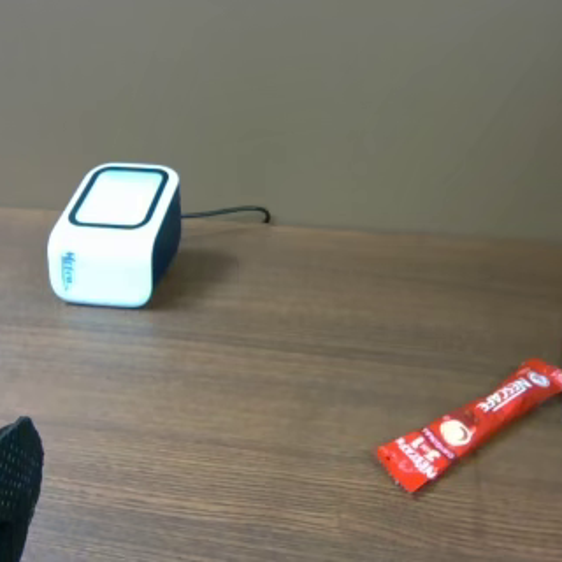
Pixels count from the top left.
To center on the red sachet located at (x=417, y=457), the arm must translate right.
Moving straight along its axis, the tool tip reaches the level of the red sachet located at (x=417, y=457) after 18 cm.
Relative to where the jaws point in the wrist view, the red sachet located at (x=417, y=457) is 18 cm down.
